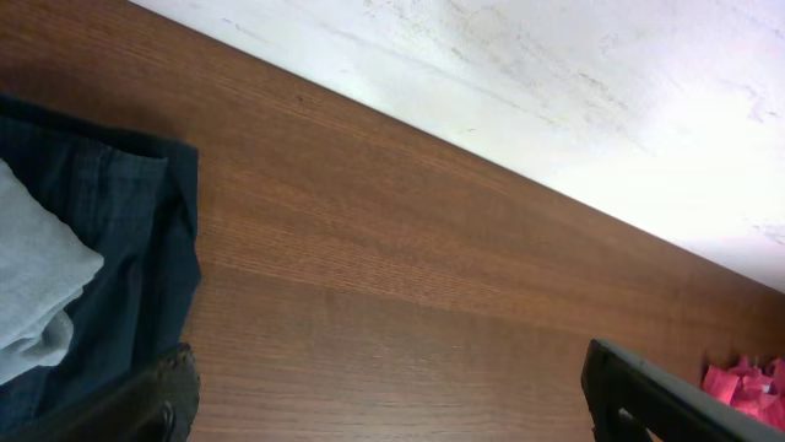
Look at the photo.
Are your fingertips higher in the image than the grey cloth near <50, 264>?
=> No.
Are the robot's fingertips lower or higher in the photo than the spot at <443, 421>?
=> Higher.
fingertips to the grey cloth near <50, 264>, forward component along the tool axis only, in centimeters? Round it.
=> 6cm.
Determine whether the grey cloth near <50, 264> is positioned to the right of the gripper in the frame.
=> No.
